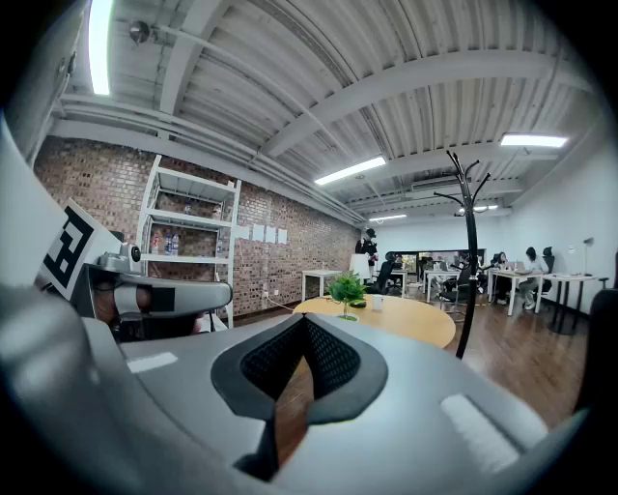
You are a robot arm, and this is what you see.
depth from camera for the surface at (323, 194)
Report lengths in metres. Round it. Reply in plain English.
The surface at (323, 194) appears at a camera distance of 3.26 metres.
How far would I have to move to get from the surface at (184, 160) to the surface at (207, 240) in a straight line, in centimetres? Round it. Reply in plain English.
A string stretched from the surface at (184, 160) to the surface at (207, 240) would measure 122 centimetres.
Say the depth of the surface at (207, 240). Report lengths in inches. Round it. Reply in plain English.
The depth of the surface at (207, 240) is 73 inches.
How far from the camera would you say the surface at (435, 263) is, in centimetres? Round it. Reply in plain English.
Looking through the camera, the surface at (435, 263) is about 311 centimetres away.
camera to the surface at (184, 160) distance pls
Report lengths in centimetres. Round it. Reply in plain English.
From where the picture was taken, the surface at (184, 160) is about 158 centimetres away.
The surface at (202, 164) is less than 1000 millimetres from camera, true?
Nope
